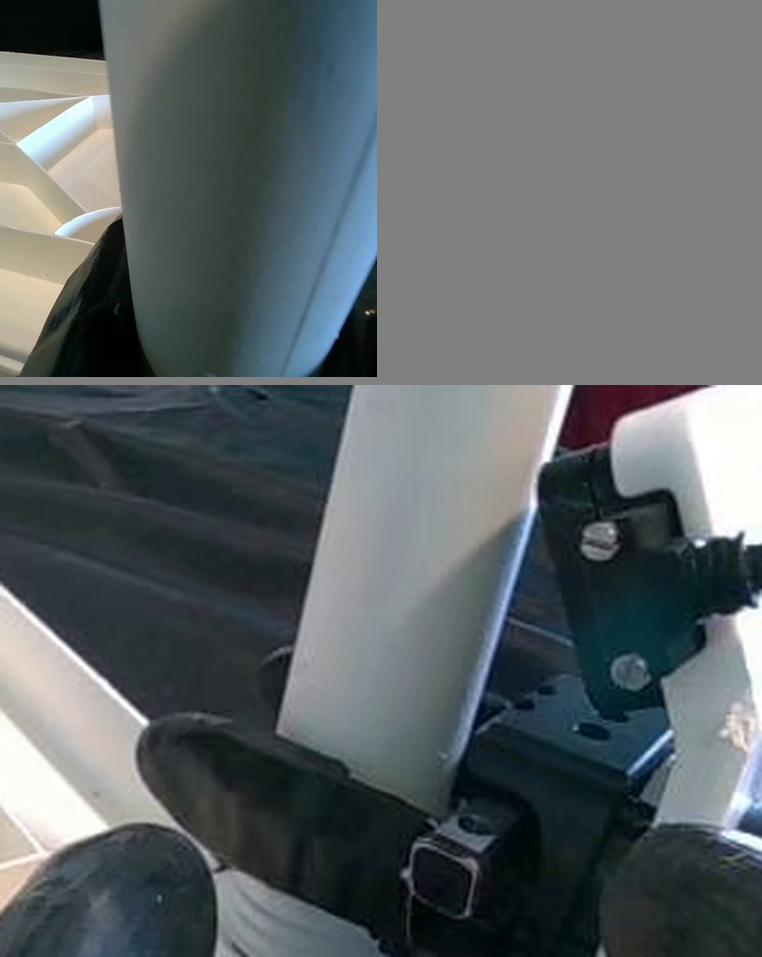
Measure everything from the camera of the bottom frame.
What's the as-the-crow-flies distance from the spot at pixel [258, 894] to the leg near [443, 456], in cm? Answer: 8.7 cm
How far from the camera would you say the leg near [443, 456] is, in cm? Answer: 17.2 cm
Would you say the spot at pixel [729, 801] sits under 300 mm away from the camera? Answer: Yes
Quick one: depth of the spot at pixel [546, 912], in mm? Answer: 182 mm
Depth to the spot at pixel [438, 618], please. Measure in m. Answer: 0.181 m
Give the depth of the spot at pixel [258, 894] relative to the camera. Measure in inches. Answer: 7.8 in
